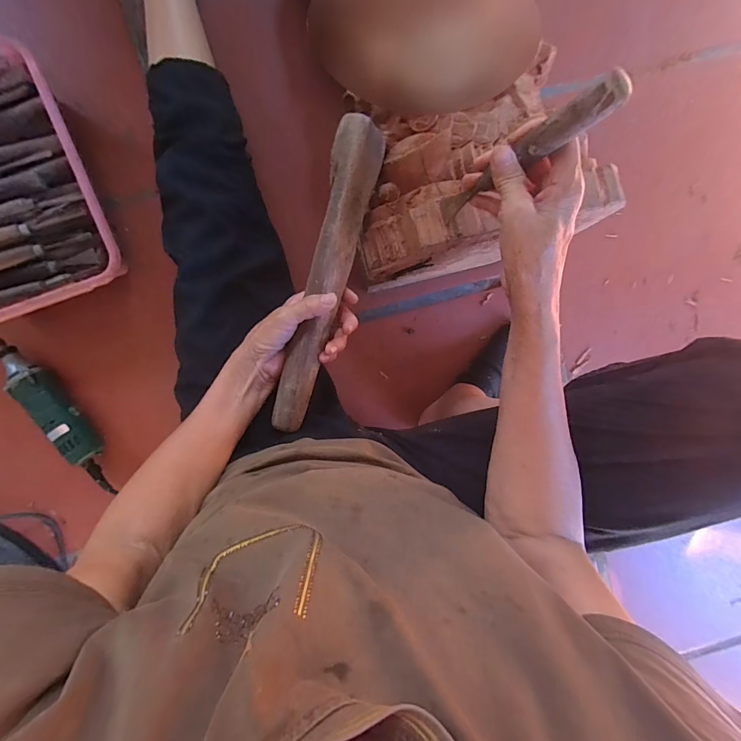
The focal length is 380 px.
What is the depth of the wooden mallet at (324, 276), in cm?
41.3
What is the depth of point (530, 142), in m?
0.303
